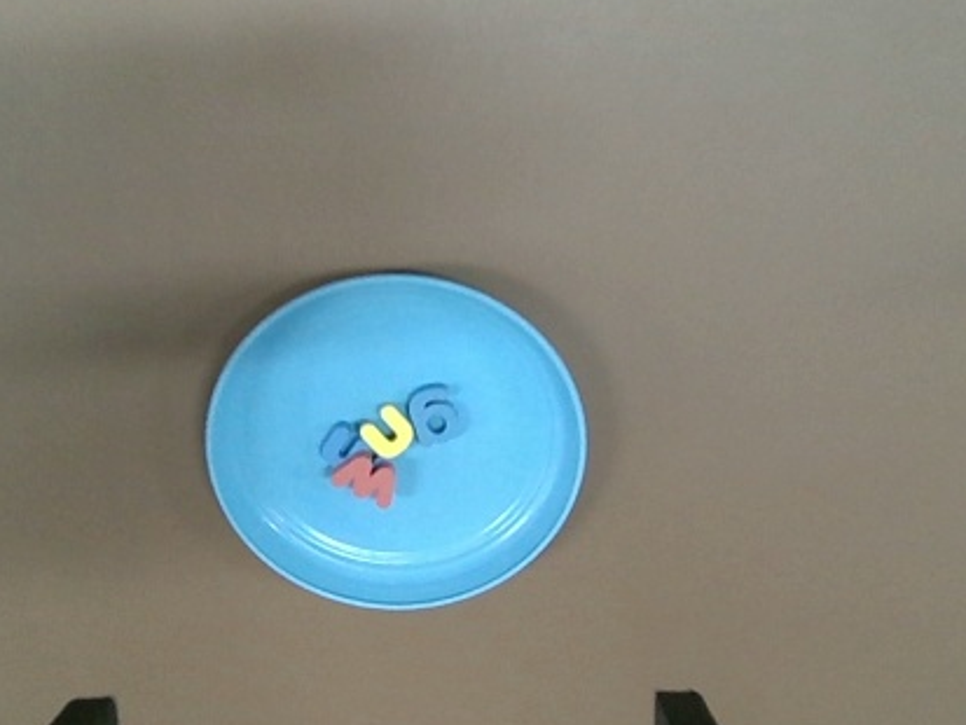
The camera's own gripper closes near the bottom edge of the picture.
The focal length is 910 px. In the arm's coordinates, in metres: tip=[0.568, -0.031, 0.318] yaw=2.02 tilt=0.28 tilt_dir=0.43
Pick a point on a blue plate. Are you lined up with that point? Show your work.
Blue plate: at (487, 473)
Spot straight below the gripper: (424, 249)
Offset right in the picture ≈ 0.033 m
Offset up in the picture ≈ -0.128 m
Picture right, in the arm's axes = (cos(yaw), sin(yaw)) = (cos(2.02), sin(2.02)) = (-0.434, 0.901)
Picture up, in the arm's axes = (-sin(yaw), cos(yaw)) = (-0.901, -0.434)
Move = offset right × picture right + offset up × picture up = 0.033 × (-0.434, 0.901) + (-0.128) × (-0.901, -0.434) = (0.101, 0.085) m
New position = tip + move = (0.568, -0.031) + (0.101, 0.085) = (0.669, 0.054) m
Length of the move = √(0.101² + 0.085²) = 0.132 m
Lined up (within 0.02 m)? 0.132 ≥ 0.02, so no
